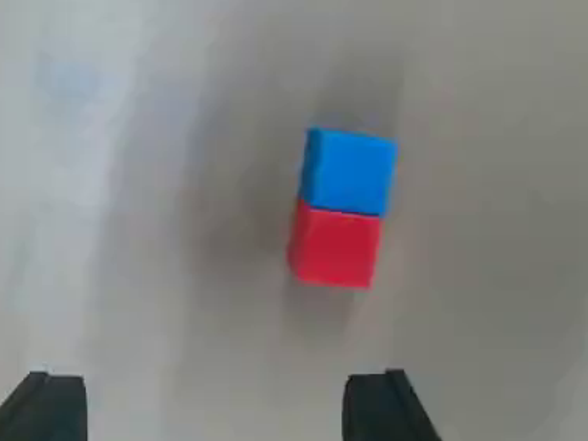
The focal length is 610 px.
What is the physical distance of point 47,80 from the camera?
0.908 ft

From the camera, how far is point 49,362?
304mm

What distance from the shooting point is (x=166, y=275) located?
30.5cm

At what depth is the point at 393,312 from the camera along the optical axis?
33.0 centimetres

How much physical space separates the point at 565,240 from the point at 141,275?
22.9 cm

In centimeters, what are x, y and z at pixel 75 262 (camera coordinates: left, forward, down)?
(10.9, 29.6, 2.1)

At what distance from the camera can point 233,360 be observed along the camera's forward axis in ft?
1.051

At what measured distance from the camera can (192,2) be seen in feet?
0.920

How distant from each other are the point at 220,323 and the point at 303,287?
0.047m

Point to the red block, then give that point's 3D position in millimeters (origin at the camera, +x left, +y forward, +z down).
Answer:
(334, 246), at (-18, 274, 12)

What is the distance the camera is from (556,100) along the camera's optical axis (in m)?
0.321

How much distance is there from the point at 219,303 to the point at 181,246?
0.117 ft

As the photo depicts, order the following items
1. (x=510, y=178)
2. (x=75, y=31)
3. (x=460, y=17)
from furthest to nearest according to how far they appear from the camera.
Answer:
(x=510, y=178)
(x=460, y=17)
(x=75, y=31)

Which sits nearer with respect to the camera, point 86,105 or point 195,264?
point 86,105

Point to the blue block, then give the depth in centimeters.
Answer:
[348, 172], 27.0 centimeters

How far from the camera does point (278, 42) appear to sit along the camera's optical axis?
0.954 ft

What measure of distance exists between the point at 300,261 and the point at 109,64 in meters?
0.129

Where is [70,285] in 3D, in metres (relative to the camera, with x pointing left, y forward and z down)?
(0.112, 0.298, 0.033)

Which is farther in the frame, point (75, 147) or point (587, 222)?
point (587, 222)
